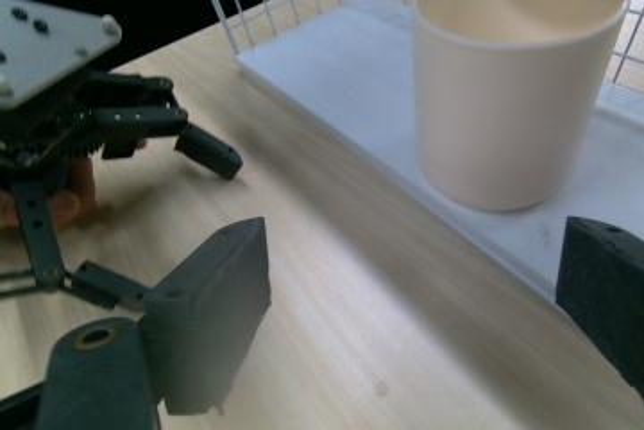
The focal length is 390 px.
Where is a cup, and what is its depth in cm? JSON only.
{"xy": [514, 99], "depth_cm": 14.9}
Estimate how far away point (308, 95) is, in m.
0.29
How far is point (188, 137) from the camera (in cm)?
23.7
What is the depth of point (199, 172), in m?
0.27
